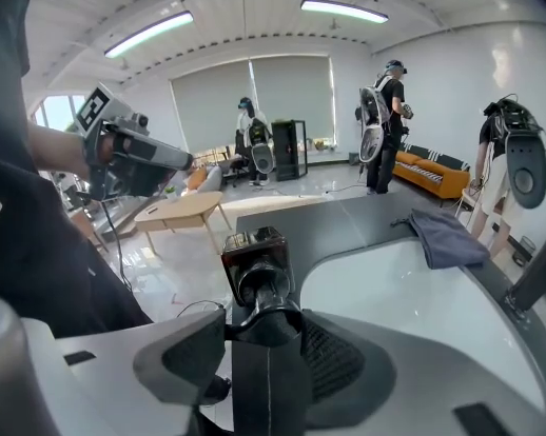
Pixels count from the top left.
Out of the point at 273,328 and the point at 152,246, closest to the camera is the point at 273,328.
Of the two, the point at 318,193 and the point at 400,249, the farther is the point at 318,193.
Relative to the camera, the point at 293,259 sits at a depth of 24.9 centimetres.
